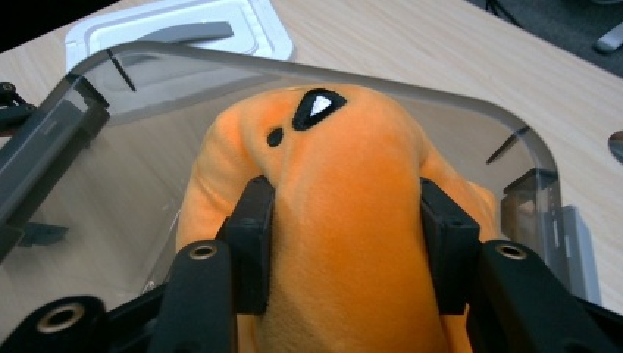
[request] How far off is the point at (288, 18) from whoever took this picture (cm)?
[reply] 39.1 cm
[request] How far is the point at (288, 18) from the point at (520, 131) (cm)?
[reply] 32.6 cm
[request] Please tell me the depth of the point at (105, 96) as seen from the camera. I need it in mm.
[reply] 176 mm
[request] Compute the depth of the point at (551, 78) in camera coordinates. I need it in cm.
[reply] 33.7 cm
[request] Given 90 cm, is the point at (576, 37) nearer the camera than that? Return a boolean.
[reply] false
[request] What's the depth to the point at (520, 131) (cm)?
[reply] 14.3 cm
